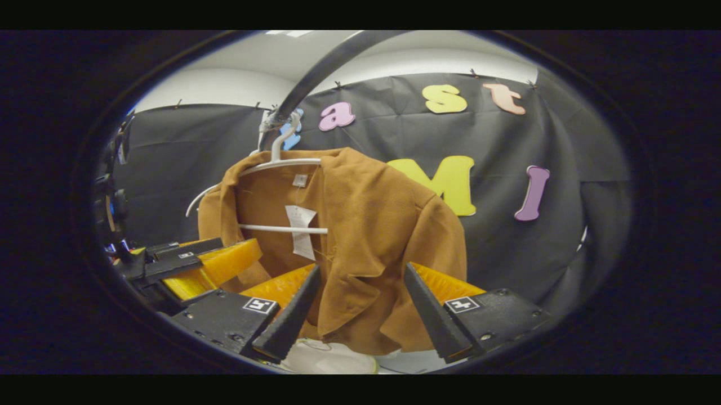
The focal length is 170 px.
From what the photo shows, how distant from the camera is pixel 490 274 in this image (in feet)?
1.852

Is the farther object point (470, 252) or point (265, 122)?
point (470, 252)

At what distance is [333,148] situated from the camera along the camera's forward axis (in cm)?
77.0

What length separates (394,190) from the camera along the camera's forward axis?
15.2cm

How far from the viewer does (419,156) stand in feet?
1.992

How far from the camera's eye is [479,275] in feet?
1.939

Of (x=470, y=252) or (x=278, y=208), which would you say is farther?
(x=470, y=252)

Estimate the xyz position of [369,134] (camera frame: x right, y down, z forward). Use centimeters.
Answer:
(3.7, -41.2, 67.2)

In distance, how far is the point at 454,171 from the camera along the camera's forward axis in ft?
1.829

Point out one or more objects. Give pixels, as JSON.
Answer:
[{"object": "shirt", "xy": [383, 225]}, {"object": "white laundry hamper", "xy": [326, 363]}, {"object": "rail", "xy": [315, 73]}]

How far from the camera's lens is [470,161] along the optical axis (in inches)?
20.08

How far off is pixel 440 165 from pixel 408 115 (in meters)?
0.281

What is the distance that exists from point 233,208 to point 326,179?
137 millimetres

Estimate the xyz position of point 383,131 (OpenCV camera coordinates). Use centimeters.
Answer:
(9.5, -40.7, 63.7)

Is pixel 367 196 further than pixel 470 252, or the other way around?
pixel 470 252

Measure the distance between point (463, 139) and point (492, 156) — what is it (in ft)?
0.454

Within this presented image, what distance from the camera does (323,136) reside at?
771 mm

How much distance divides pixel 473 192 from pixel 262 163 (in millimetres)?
662
